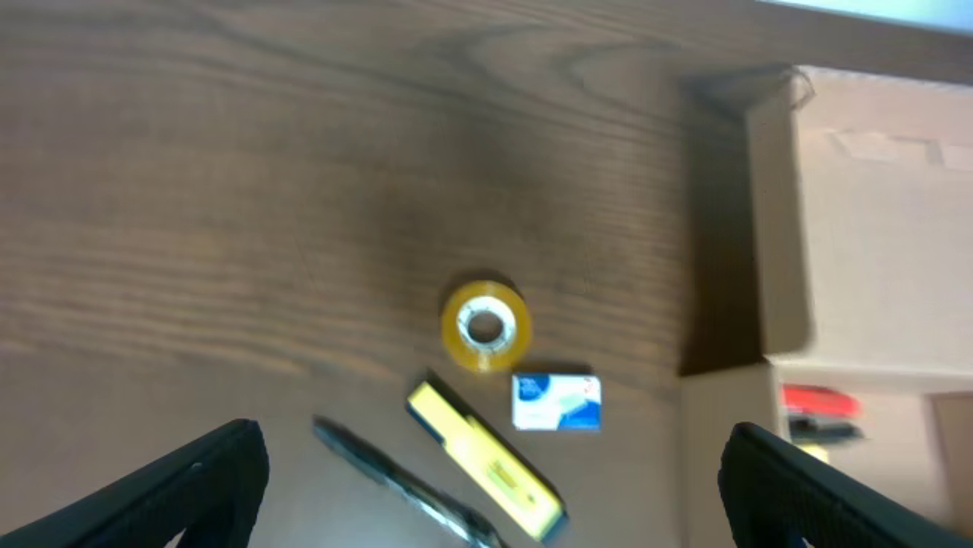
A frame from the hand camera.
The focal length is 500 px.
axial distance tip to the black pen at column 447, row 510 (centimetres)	12.6
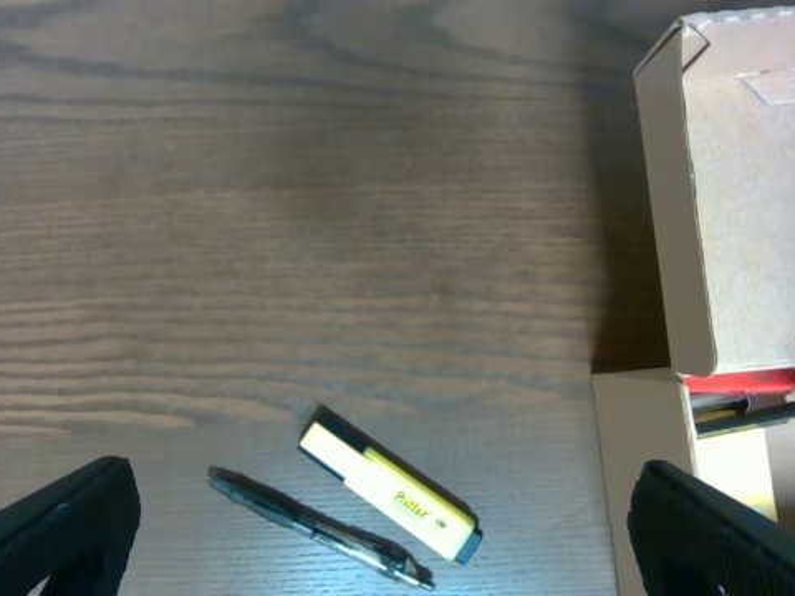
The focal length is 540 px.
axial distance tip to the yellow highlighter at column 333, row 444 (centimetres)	16.6
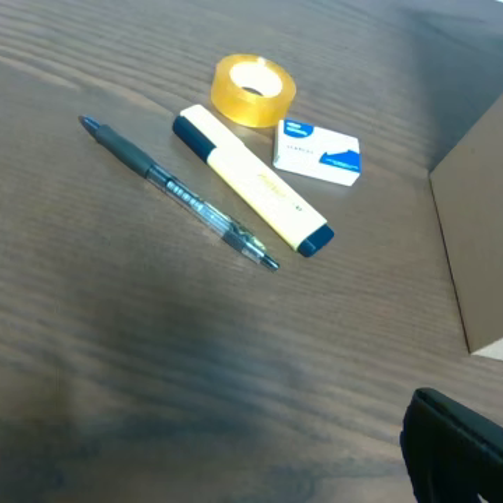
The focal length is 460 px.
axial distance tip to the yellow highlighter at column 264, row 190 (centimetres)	17.4
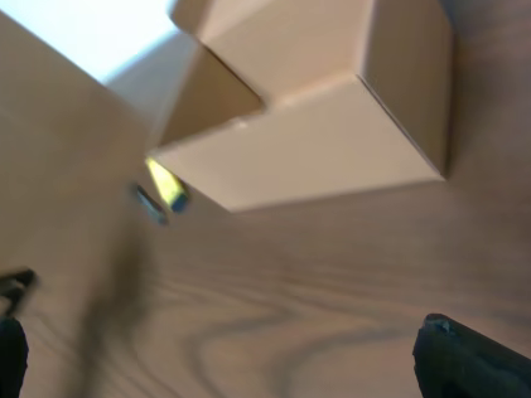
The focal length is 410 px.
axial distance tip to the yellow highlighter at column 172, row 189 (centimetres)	35.3
